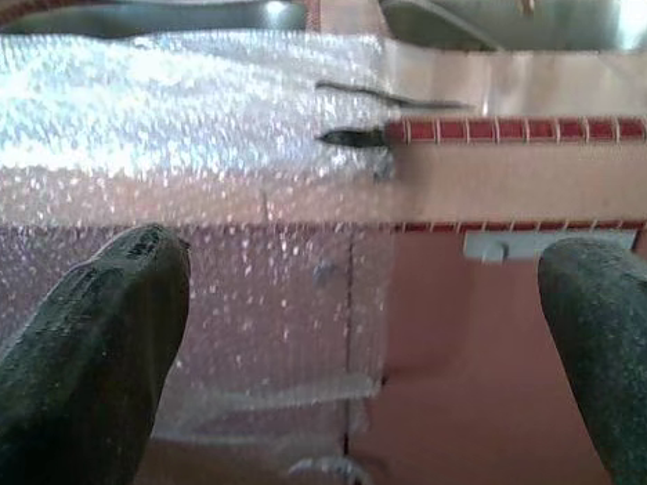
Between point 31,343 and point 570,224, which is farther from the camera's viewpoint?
point 570,224

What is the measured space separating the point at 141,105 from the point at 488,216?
0.840 feet

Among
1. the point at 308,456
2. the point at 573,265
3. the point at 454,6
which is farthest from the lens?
the point at 454,6

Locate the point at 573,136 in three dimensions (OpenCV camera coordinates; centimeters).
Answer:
(16.6, -7.1, 36.9)

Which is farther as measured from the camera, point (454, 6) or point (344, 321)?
point (454, 6)

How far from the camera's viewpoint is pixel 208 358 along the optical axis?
0.491m

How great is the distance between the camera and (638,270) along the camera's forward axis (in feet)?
0.268

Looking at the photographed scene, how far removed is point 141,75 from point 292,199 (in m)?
0.147

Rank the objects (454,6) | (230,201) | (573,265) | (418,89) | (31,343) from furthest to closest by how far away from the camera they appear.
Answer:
(454,6) > (418,89) > (230,201) > (573,265) > (31,343)

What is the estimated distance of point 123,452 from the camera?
0.071 m

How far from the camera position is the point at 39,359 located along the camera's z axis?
61 millimetres

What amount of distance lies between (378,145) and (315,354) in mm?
202

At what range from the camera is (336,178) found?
1.172 feet

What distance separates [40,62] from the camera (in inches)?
16.36

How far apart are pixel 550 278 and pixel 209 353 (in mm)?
421

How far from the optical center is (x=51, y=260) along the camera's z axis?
1.396ft

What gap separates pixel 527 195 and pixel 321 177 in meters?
0.150

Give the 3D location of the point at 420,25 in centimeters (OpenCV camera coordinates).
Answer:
(13.7, -30.7, 77.1)

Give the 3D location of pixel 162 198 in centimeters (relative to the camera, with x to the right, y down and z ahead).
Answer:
(-10.9, -3.0, 36.9)

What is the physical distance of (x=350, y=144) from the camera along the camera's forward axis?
0.349 meters

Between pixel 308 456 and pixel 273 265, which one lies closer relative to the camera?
pixel 273 265

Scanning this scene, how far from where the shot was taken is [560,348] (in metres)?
0.096

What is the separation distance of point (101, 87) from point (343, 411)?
1.379 feet
